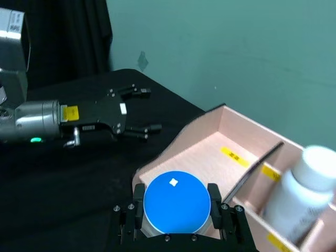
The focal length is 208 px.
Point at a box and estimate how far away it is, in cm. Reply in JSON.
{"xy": [210, 142], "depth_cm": 35.3}
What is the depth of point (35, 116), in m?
0.28
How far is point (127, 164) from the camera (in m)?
0.41
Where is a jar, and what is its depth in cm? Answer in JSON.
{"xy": [177, 205], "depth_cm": 14.2}
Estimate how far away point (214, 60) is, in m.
0.50
